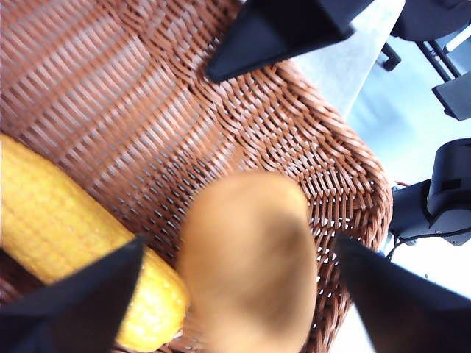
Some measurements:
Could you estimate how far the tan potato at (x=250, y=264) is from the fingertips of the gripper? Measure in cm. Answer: 4.2 cm
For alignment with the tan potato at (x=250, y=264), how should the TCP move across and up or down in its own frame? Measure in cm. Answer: right: 0.5 cm, then down: 3.0 cm
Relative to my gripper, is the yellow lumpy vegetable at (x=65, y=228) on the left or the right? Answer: left
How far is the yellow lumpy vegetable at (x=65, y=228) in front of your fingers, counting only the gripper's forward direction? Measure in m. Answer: 0.038 m
